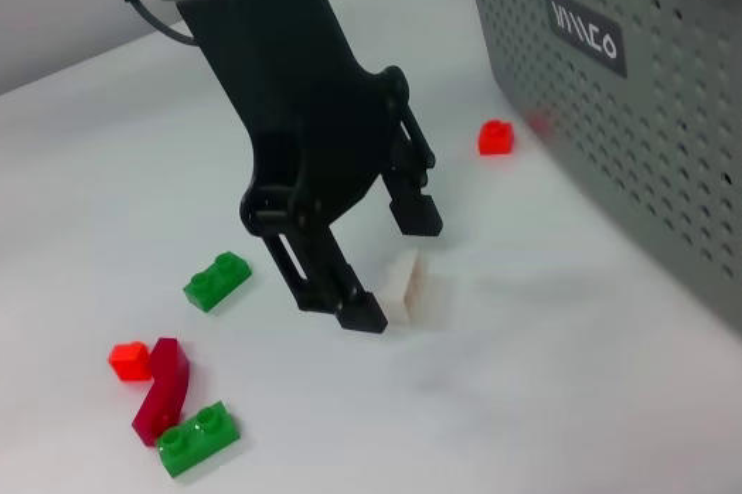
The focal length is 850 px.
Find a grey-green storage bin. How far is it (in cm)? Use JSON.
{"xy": [623, 21], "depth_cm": 28.4}
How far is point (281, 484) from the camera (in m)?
0.328
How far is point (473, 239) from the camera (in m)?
0.398
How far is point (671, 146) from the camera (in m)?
0.291
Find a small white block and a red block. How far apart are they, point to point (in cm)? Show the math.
Small white block: pixel (405, 276), depth ≈ 37.1 cm
Red block: pixel (160, 411), depth ≈ 35.7 cm
Gap in the image plane ≈ 11.6 cm
Depth gap = 37.1 − 35.7 = 1.4 cm
Distance = √(gap in the image plane² + depth gap²) = √(11.6² + 1.4²) = 11.7 cm
